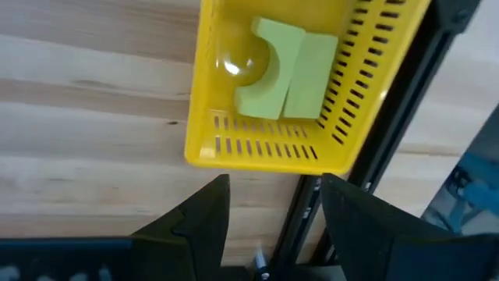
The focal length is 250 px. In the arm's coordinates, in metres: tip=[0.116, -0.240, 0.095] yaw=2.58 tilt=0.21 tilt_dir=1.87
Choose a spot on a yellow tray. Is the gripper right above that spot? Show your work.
Yellow tray: pixel (257, 144)
Going straight down, the gripper lands at: (252, 117)
Offset right in the picture ≈ 0.003 m
Offset up in the picture ≈ -0.017 m
Picture right, in the arm's axes = (cos(yaw), sin(yaw)) = (cos(2.58), sin(2.58)) = (-0.846, 0.533)
Picture up, in the arm's axes = (-sin(yaw), cos(yaw)) = (-0.533, -0.846)
Move = offset right × picture right + offset up × picture up = 0.003 × (-0.846, 0.533) + (-0.017) × (-0.533, -0.846) = (0.007, 0.016) m
Goal = tip + move = (0.116, -0.240) + (0.007, 0.016) = (0.123, -0.224) m
Length of the move = √(0.007² + 0.016²) = 0.017 m
Lined up (within 0.02 m)? 0.017 < 0.02, so yes
